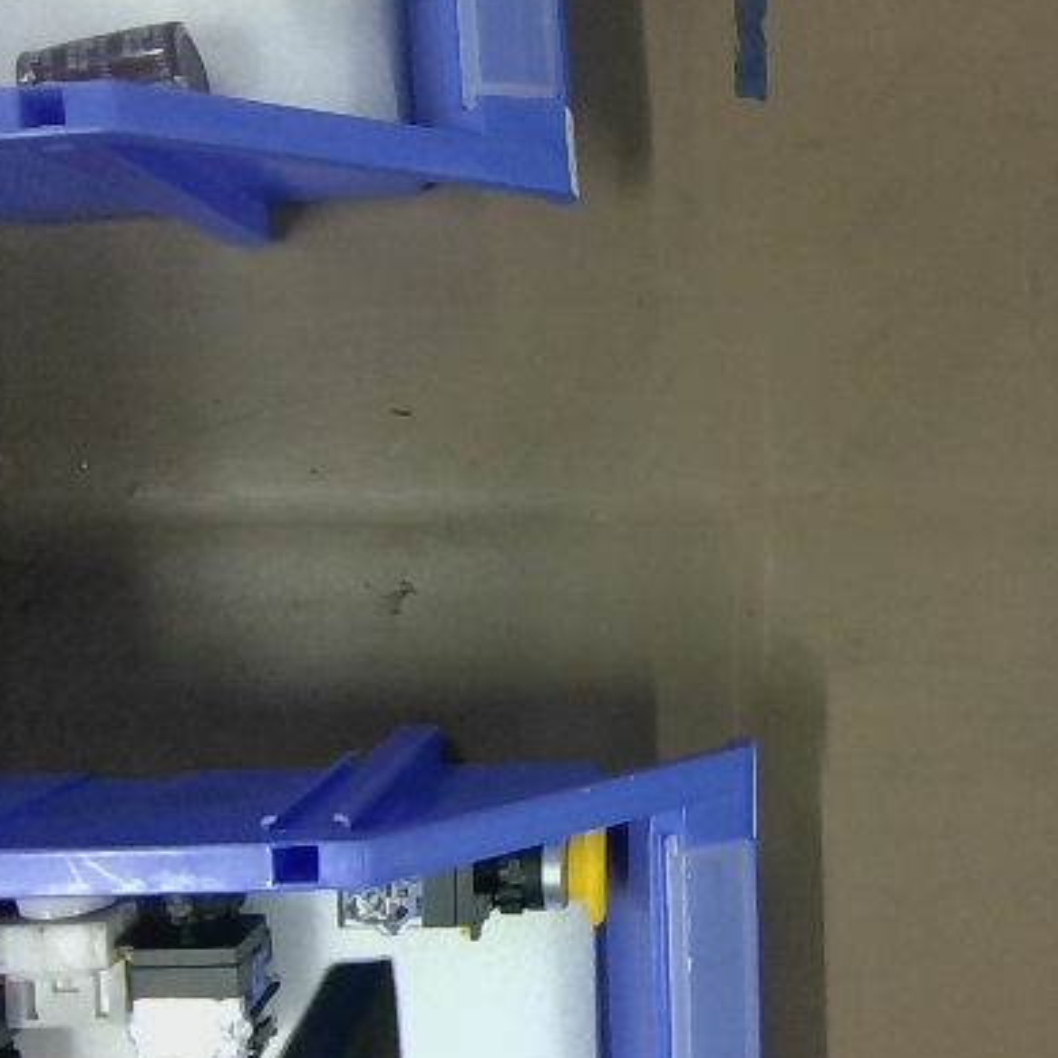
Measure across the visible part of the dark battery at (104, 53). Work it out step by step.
Actual size ≈ 5.8 cm
Edges: (23, 51), (200, 57)
Size in the image = √((200 − 23)² + (57 − 51)²) = 177 px
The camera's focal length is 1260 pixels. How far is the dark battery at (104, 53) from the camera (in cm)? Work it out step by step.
Distance from the camera = focal length × actual size / size in the image = 1260 × 5.8 / 177 = 41.3 cm
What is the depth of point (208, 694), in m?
0.42
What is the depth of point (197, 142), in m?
0.31
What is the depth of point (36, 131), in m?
0.30
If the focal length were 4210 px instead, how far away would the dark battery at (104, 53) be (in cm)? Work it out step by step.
Distance from the camera = focal length × actual size / size in the image = 4210 × 5.8 / 177 = 138.0 cm
